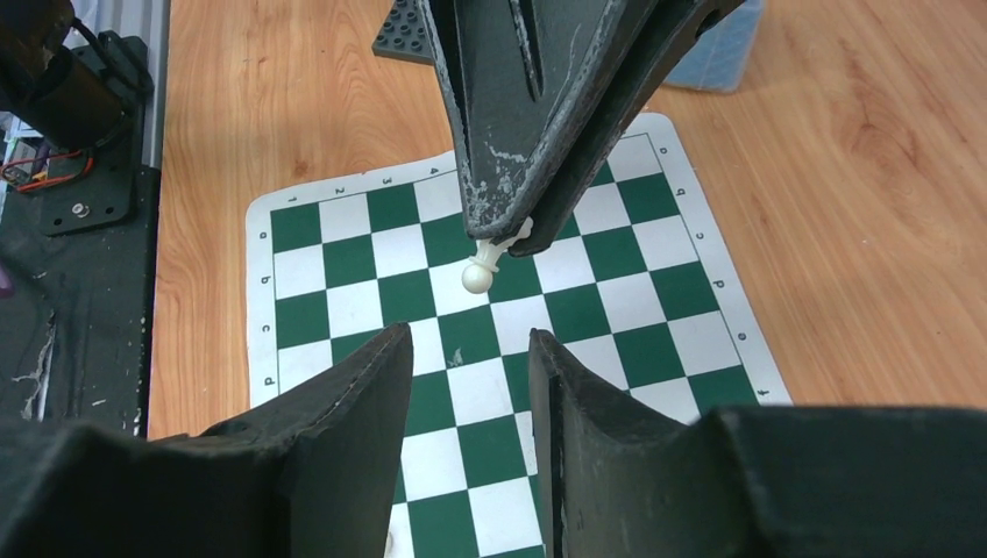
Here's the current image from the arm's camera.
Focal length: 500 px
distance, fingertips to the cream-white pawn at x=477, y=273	2.7 centimeters.
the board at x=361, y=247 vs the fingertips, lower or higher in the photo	Higher.
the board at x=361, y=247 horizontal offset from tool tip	8.8 centimeters to the left.
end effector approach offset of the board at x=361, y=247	16.8 centimeters.
